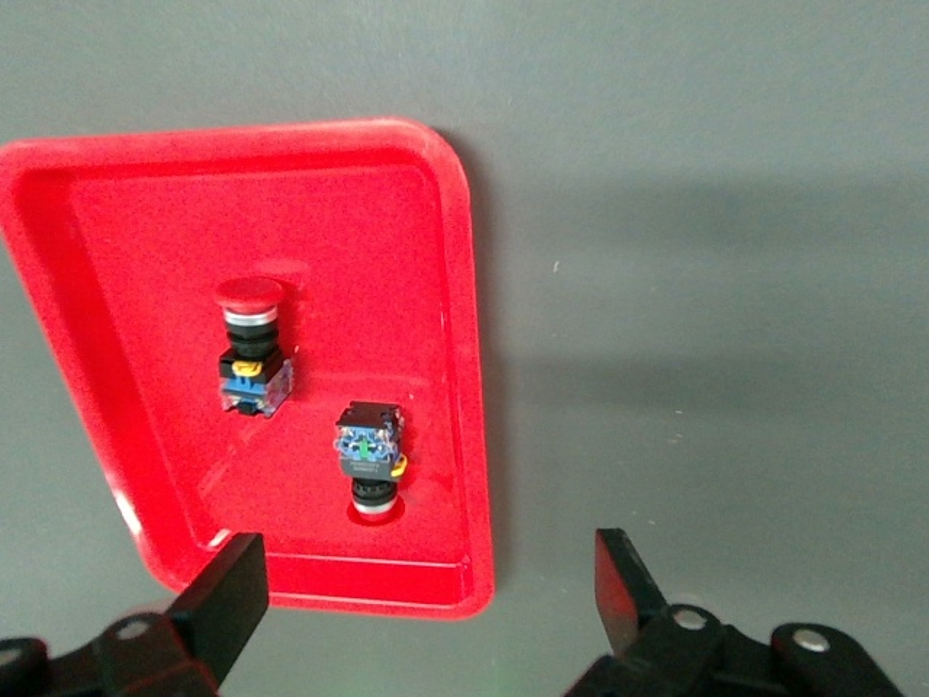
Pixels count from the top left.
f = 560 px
Question: If the hand keeps moving straight where it points, how far until the fingertips are level with the red tray @ (127, 225)? Roughly is fine. Reply in plain English.
Answer: The red tray @ (127, 225) is 0.18 m ahead.

Question: Is the target, the red tray @ (127, 225), left or right of where the fingers are? Reply in plain English.
Answer: Left.

Question: Report the red tray @ (127, 225)'s offset above or below the gripper's aim line in the tool frame. Roughly is fine. Reply in plain English.
Answer: 0.12 m up in the tool frame.

